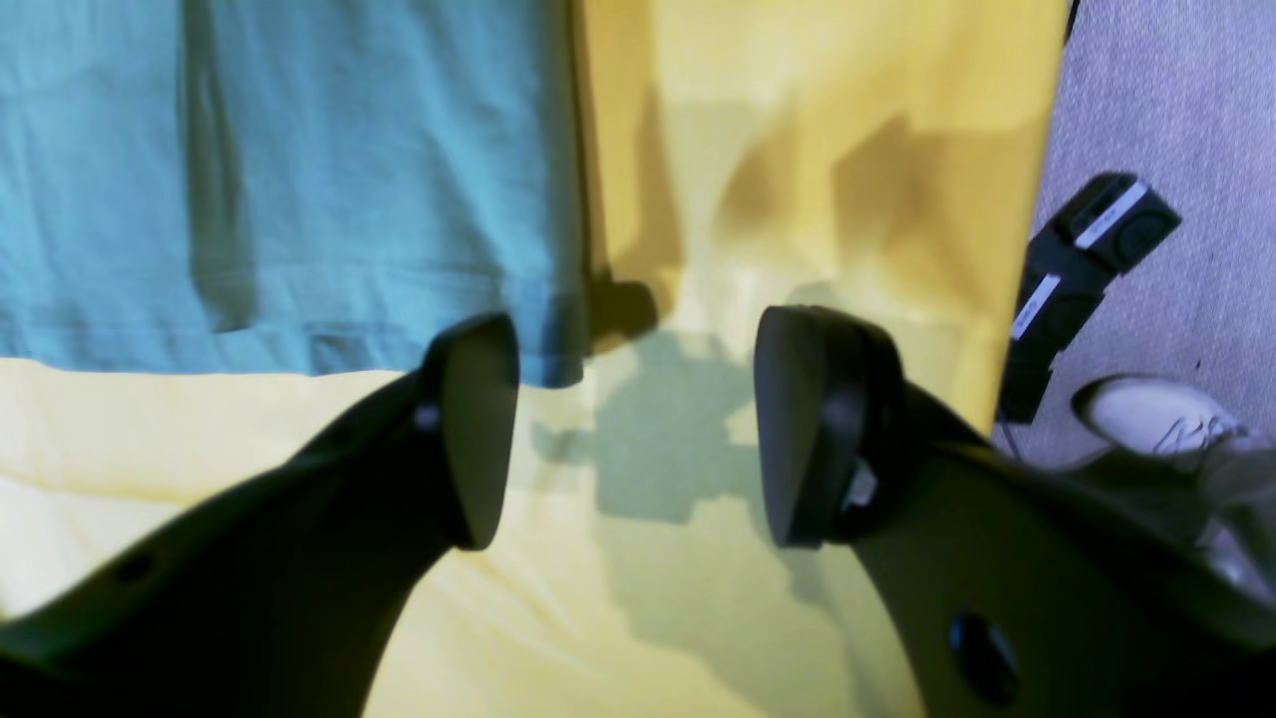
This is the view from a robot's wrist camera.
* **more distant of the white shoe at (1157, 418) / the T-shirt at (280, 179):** white shoe
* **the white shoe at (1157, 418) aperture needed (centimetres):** 11
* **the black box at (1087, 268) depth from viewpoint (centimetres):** 76
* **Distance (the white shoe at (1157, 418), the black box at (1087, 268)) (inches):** 10
